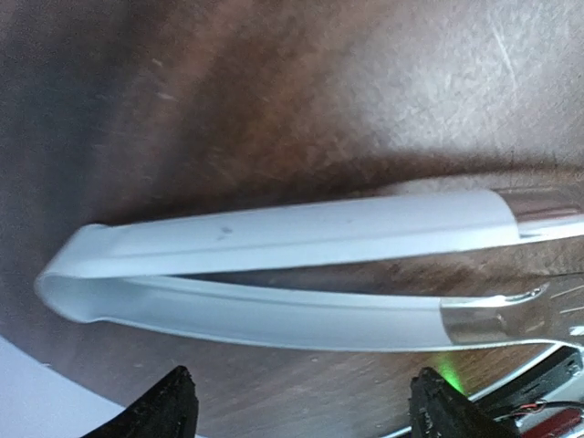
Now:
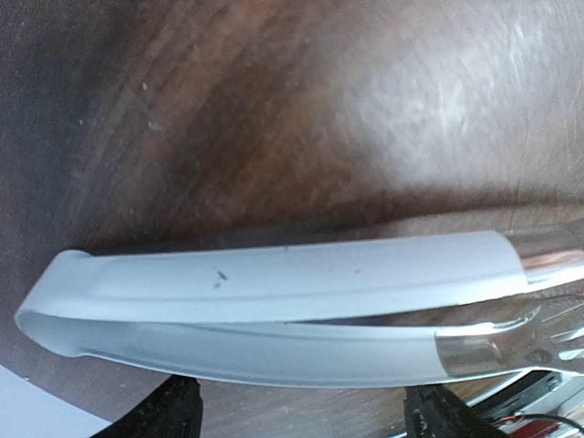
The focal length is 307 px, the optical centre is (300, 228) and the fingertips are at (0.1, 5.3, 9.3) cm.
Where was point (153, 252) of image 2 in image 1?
[165, 218]
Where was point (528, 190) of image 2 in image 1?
[525, 153]
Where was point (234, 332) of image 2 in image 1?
[243, 299]
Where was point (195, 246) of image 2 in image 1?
[203, 211]
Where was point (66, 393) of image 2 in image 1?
[84, 378]
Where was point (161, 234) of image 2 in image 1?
[172, 198]
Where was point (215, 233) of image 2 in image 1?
[222, 196]
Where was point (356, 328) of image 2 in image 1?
[361, 296]
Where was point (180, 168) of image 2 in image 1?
[189, 133]
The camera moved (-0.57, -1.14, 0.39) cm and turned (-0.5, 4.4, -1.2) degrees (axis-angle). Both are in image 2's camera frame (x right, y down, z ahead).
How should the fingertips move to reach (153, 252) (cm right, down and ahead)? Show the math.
In image 1: (165, 218)
Lens distortion: too large to triangulate
Depth by eye ≈ 7.6 cm
Right of the camera ≈ -3.9 cm
Down from the camera ≈ 0.6 cm
From the fingertips = (right, down, depth) - fingertips = (-3.9, 0.6, 7.6) - (0.1, 5.3, 9.3) = (-4.0, -4.7, -1.7) cm
If I closed now, would that point be between the fingertips? no
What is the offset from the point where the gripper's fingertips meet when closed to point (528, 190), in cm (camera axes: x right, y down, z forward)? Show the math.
In image 1: (525, 153)
Lens distortion: large, but it has little effect on this depth
Corrected for the turn = (525, 153) rotated by (0.5, -4.4, 1.2) degrees = (492, 158)
Disparity in x = 492 - 528 = -36 px
Pixels from centre = 492 - 300 = 192 px
Depth = (focal length · move right - pixels from centre · move ahead) / disparity = (307 · (-0.57) - 192 · 0.39) / (-36) = (-174.99 - 74.88) / (-36) = -249.87 / (-36) = 6.9 cm
Right of the camera ≈ 6.4 cm
Down from the camera ≈ -1.1 cm
From the fingertips = (right, down, depth) - fingertips = (6.4, -1.1, 6.9) - (0.1, 5.3, 9.3) = (6.3, -6.4, -2.4) cm
If I closed now, would that point be between the fingertips? no
